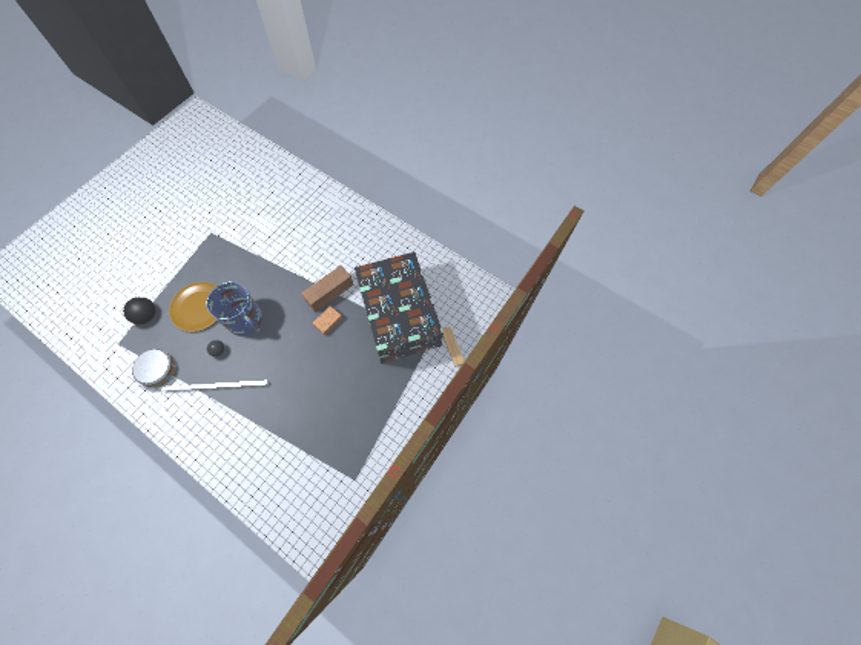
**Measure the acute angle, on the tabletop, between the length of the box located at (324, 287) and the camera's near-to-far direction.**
45°

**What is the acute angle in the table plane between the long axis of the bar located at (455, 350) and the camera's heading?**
24°

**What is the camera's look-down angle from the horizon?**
68°

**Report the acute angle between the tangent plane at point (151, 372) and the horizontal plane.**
1°

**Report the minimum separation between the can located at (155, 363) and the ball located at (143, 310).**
3 inches

